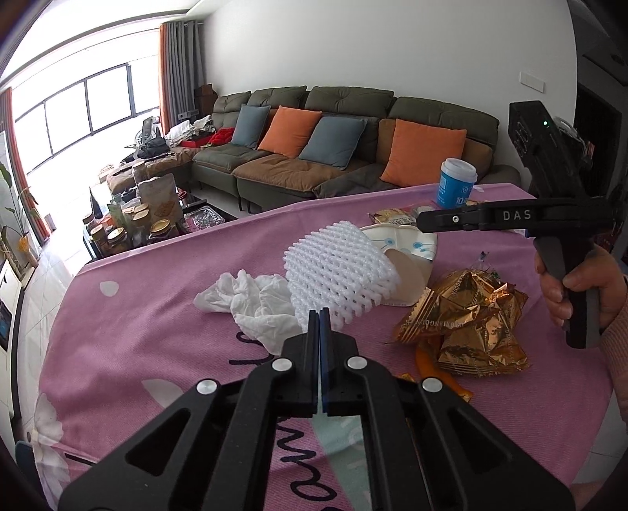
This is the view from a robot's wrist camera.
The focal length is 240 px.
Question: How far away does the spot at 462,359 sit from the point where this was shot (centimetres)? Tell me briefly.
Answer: It's about 13.9 cm away.

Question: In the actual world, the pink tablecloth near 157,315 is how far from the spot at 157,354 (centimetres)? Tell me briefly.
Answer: The distance is about 4.2 cm.

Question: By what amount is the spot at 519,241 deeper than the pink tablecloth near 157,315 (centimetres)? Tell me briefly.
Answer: 9.1 cm, approximately.

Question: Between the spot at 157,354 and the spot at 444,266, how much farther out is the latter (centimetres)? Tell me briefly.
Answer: Around 8.5 cm deeper.

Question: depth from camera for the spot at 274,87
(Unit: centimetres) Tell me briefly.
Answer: That's 192.7 cm.

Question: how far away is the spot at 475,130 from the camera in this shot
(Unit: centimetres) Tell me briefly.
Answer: Its depth is about 99.1 cm.

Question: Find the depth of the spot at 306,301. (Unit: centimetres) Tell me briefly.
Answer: The depth is 15.0 cm.

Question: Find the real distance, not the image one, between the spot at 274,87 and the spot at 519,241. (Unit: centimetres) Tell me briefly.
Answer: I'd say 240.8 cm.

